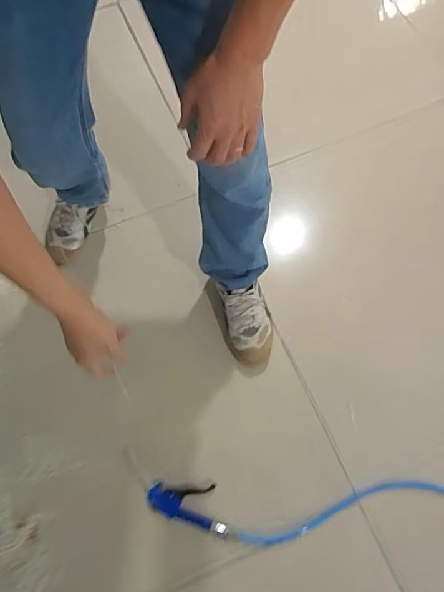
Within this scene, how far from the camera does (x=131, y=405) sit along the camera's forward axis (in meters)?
0.957

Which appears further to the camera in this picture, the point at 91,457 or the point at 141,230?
the point at 141,230

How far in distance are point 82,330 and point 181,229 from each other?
65.2 centimetres

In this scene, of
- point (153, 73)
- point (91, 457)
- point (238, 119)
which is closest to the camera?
point (238, 119)

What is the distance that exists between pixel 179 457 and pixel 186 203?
64.3 centimetres

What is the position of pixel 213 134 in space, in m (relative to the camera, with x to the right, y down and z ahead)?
(-0.011, -0.201, 0.540)

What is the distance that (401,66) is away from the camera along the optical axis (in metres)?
1.421

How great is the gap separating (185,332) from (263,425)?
279mm

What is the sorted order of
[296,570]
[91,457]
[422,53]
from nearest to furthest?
[296,570]
[91,457]
[422,53]

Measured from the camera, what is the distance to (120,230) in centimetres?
110.7

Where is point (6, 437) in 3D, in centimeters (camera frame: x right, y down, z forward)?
(-45.7, 30.1, 91.7)

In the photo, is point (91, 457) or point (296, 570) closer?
point (296, 570)

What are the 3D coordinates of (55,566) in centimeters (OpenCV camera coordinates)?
(-33.0, 53.7, 85.6)

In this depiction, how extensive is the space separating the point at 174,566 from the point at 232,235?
2.121 ft

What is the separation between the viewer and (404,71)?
1420 mm

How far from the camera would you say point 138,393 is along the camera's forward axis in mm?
973

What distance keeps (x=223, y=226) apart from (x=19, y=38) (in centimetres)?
42.1

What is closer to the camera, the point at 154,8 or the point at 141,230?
the point at 154,8

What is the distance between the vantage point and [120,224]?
1.112 m

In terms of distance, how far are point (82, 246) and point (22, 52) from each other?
0.581m

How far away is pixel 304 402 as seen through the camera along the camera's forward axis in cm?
94.9

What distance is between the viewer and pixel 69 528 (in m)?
0.879

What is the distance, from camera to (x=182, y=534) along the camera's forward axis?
2.788 ft
